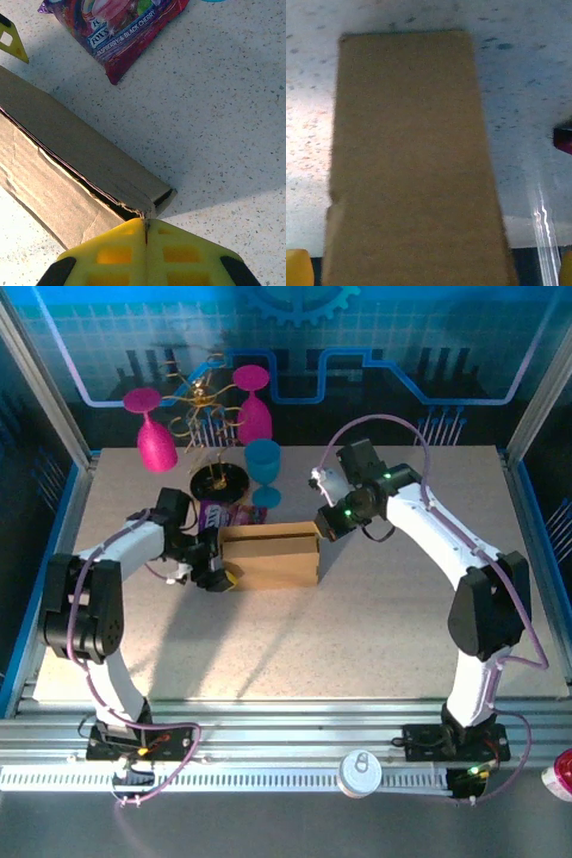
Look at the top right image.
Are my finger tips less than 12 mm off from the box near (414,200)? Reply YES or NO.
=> NO
